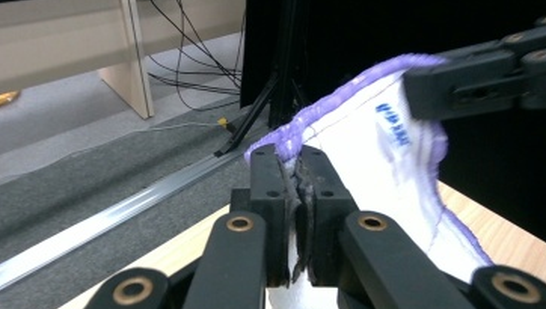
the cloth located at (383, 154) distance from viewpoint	118 mm
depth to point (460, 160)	996 mm
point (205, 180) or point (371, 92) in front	point (371, 92)
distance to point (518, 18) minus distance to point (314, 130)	651 mm
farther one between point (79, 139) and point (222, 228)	point (79, 139)
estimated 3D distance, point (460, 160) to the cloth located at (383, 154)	1020 mm
